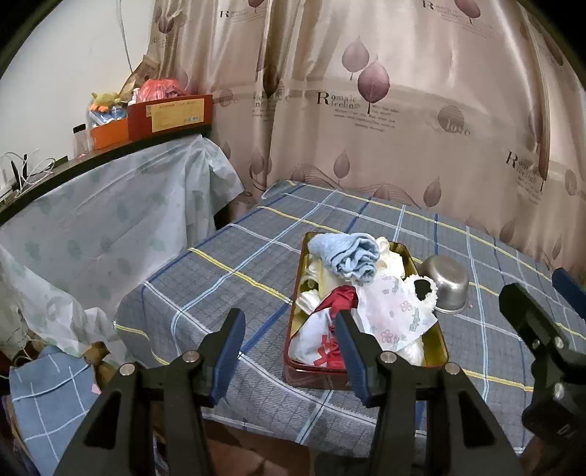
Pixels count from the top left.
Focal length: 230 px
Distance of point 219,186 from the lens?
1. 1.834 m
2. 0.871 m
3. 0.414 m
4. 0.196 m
2. 0.871 m
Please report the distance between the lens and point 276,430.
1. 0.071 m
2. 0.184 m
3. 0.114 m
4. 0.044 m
2. 0.184 m
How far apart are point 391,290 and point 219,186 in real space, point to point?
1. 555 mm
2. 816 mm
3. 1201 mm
2. 816 mm
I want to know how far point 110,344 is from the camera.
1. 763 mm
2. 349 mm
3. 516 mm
3. 516 mm
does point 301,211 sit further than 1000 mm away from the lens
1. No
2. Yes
1. No
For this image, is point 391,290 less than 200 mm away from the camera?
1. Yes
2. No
2. No
